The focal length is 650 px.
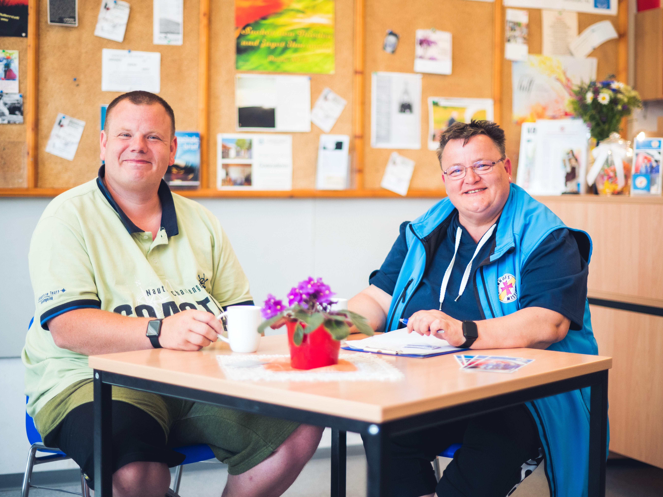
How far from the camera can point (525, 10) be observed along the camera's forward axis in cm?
327

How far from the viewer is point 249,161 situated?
9.77ft

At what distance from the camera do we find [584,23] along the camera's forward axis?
11.0 ft

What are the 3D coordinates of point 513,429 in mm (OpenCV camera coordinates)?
(437, 435, 1547)

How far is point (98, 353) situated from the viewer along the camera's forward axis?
5.16 feet

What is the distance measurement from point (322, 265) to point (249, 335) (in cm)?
169

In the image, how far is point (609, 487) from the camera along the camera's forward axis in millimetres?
2793

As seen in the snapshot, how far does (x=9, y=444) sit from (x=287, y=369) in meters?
2.11

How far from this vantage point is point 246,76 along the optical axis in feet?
9.68

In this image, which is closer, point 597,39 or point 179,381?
point 179,381

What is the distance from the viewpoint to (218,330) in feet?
4.73

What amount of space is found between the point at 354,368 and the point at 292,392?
9.0 inches

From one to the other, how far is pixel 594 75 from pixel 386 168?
4.15 ft

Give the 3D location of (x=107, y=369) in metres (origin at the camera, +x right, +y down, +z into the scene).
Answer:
(-0.45, 0.24, 1.32)

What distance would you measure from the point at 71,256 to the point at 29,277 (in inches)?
45.8

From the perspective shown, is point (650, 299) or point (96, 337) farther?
point (650, 299)

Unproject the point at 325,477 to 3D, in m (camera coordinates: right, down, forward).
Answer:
(-0.02, 1.04, 2.93)

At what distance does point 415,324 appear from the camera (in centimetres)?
151

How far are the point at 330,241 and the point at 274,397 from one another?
81.4 inches

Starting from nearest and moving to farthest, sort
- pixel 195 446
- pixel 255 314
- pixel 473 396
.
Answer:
pixel 473 396 → pixel 255 314 → pixel 195 446

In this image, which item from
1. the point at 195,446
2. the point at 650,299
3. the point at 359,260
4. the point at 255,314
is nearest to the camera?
the point at 255,314

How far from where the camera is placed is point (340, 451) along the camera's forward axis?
1.80 metres
